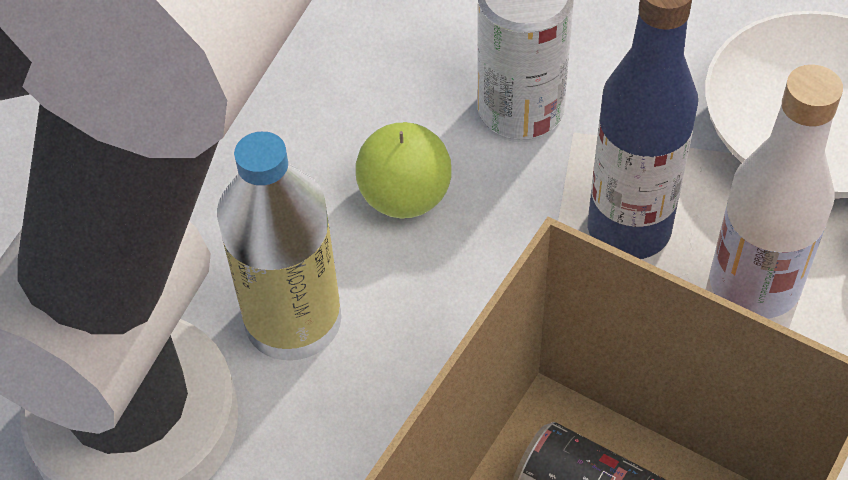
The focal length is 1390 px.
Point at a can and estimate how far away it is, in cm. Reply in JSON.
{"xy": [523, 65], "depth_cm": 96.3}
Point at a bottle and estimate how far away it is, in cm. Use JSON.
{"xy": [644, 134], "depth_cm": 85.8}
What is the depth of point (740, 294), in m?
0.877
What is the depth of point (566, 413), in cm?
89.7
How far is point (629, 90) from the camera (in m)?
0.847
